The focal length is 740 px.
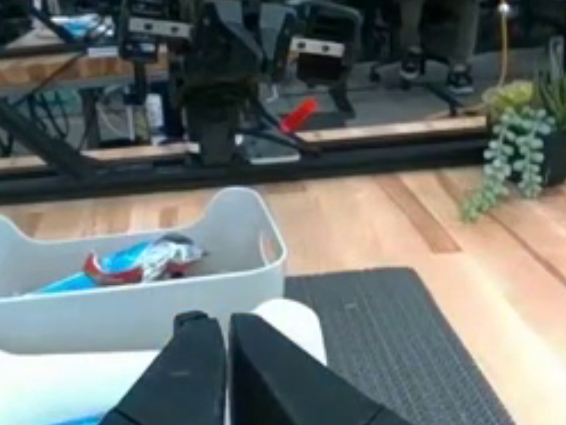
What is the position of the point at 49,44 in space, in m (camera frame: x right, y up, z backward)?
(-0.586, 0.421, -1.809)

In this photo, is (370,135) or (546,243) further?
(370,135)

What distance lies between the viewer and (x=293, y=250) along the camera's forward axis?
1.980ft

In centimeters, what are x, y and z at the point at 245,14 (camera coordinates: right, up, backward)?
(-3.1, 15.4, -58.8)

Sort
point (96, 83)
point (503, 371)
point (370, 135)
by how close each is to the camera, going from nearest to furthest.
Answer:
point (503, 371) < point (370, 135) < point (96, 83)

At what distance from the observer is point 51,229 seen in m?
0.666

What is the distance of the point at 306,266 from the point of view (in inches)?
22.61

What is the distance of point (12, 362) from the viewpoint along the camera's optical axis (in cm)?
34.6

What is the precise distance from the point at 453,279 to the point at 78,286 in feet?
0.871

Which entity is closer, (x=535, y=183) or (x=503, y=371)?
(x=503, y=371)

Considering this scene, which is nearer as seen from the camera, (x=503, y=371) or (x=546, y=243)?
(x=503, y=371)

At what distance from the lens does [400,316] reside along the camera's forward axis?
1.627ft

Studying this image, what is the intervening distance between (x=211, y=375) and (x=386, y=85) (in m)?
4.630

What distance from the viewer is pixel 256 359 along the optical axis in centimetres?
8.9

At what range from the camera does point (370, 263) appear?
0.575 m

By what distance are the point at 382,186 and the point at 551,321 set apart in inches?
11.10

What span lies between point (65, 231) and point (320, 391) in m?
0.619

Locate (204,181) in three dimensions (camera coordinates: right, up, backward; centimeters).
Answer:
(-8.2, 3.1, -75.7)

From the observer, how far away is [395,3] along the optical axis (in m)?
4.364

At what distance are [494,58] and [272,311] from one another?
4.666 m

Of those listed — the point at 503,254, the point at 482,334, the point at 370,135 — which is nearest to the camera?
the point at 482,334

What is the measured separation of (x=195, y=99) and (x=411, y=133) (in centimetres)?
25.7

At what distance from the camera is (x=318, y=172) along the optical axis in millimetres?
769
